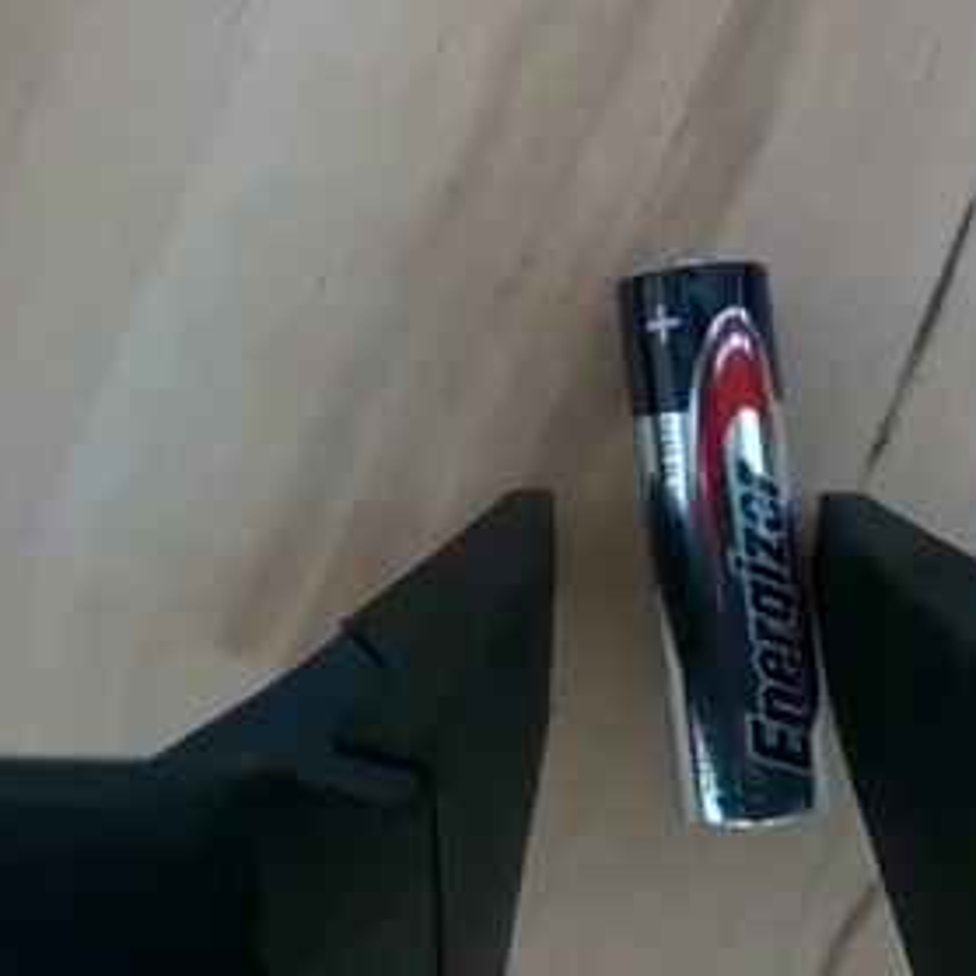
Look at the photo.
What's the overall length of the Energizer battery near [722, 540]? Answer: approximately 0.050 m
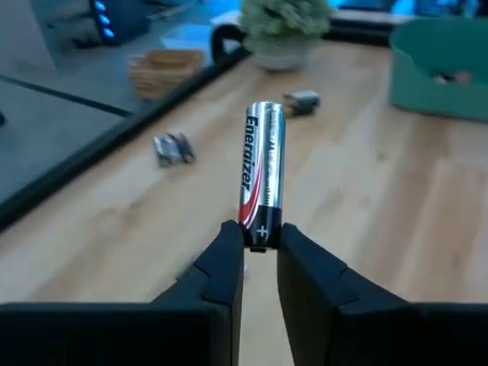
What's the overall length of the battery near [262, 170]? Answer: approximately 0.049 m
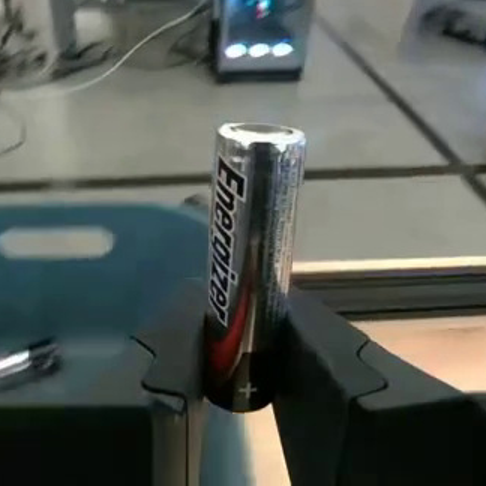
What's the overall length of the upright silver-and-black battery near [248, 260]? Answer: approximately 0.048 m
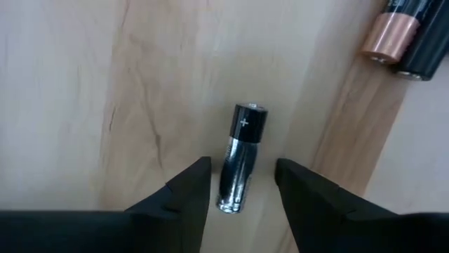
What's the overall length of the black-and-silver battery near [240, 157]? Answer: approximately 0.051 m
